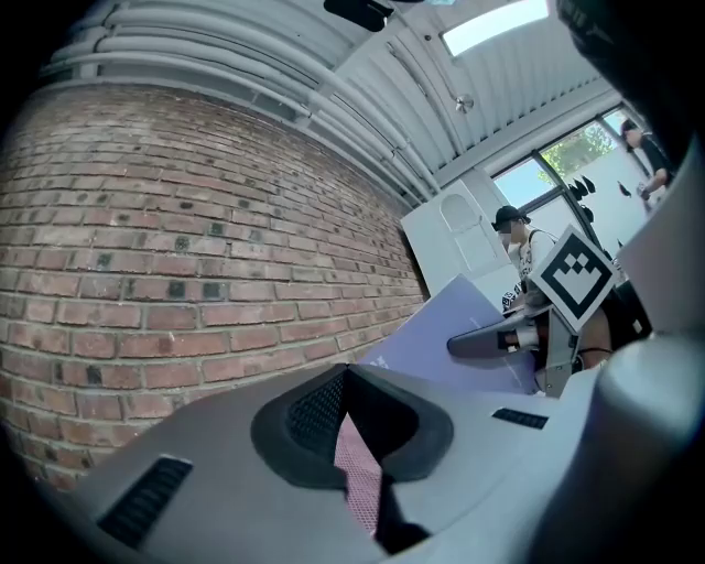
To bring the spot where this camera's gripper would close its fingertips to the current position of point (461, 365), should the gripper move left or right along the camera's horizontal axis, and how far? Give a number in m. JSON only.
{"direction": "right", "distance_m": 0.124}

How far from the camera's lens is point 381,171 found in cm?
142.8

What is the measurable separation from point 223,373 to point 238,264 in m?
0.262

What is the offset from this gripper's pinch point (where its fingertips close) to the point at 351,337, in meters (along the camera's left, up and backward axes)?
(0.006, -0.136, -0.442)

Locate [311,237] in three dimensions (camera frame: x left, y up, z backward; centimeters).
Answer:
(15.0, 16.8, -60.0)

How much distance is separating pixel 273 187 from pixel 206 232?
330mm

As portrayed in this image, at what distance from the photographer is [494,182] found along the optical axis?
61.97 inches

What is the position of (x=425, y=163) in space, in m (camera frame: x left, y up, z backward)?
(-0.999, 1.602, -1.847)

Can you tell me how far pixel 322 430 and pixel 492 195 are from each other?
2.668 m

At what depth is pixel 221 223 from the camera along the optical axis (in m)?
0.379

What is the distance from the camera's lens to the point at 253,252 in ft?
1.384

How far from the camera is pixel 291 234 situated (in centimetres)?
54.0

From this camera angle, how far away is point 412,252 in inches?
53.31

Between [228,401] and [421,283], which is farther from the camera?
[421,283]

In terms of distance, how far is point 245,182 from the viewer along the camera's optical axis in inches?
18.55

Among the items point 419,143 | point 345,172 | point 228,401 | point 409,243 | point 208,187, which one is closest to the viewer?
point 228,401

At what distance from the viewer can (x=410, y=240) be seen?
120.7 cm

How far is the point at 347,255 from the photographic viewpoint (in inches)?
28.05

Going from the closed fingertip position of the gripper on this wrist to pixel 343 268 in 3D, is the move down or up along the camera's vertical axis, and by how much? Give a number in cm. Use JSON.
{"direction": "up", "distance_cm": 11.0}

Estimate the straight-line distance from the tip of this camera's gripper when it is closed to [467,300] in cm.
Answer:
15.3

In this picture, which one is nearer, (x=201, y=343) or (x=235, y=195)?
(x=201, y=343)

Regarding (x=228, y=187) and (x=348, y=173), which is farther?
(x=348, y=173)

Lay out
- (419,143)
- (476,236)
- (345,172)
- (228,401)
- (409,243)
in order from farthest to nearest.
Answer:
(419,143), (409,243), (345,172), (476,236), (228,401)

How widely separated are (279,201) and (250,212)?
0.138m

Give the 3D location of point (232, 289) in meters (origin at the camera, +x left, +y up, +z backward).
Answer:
(0.285, -0.016, -0.351)

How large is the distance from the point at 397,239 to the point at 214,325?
46.83 inches

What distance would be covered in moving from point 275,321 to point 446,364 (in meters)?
0.382
